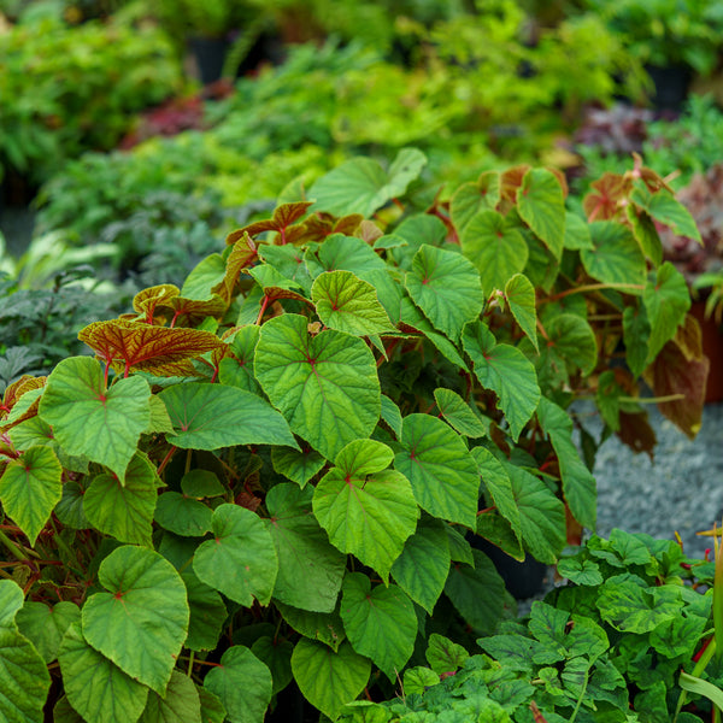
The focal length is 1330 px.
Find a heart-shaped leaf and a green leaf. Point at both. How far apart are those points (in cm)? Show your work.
Heart-shaped leaf: pixel (147, 346), depth ~ 127.3 cm
Green leaf: pixel (139, 615), depth ~ 119.2 cm
Offset across the image ~ 24.2 cm
Depth offset = 127.3 - 119.2 = 8.1 cm
Total distance = sqrt(offset across the image**2 + depth offset**2) = sqrt(24.2**2 + 8.1**2) = 25.5 cm
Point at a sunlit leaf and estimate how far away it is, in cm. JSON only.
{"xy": [318, 382], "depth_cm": 130.9}
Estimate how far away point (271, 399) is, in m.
1.284
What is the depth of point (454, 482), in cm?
135.2
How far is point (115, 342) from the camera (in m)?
1.263
